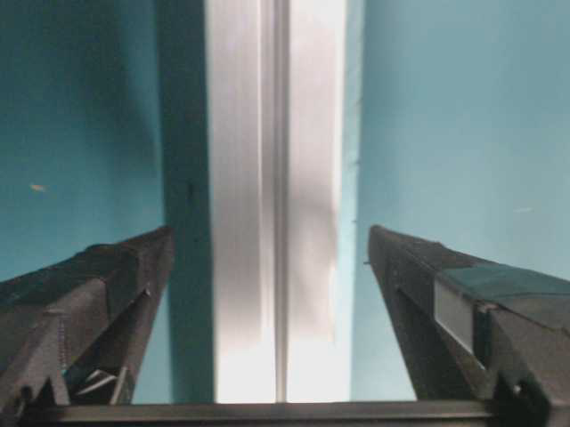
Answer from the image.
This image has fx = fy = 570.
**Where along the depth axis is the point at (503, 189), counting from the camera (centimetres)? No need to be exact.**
Maybe 20 centimetres.

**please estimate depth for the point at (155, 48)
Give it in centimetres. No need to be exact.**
19 centimetres or so.

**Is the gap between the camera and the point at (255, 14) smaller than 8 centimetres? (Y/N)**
N

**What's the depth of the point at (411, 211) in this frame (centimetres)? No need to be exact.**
Its depth is about 20 centimetres.

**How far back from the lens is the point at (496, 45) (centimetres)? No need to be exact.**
19 centimetres or so.

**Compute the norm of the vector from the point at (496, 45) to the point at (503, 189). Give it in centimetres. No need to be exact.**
Around 5 centimetres, point to point.

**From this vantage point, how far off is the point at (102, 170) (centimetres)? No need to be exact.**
Approximately 20 centimetres.

